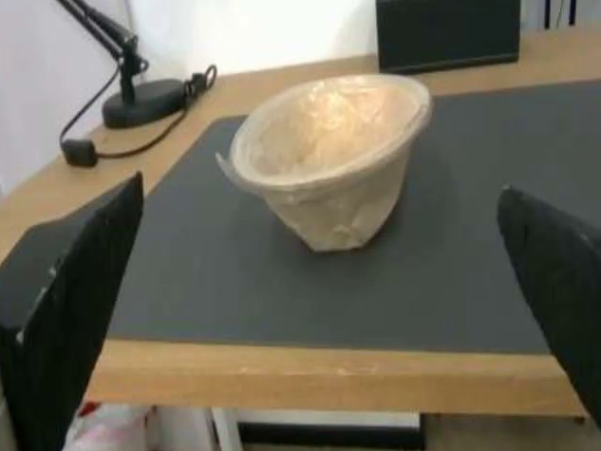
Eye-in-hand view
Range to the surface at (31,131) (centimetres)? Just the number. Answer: 100.9
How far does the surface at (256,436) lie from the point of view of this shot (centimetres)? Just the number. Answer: 125.5
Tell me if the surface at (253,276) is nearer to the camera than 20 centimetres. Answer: No.
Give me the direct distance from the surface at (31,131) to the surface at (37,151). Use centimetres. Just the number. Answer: 3.6
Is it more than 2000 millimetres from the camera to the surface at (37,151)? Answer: No.
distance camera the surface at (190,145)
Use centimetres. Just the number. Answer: 60.7
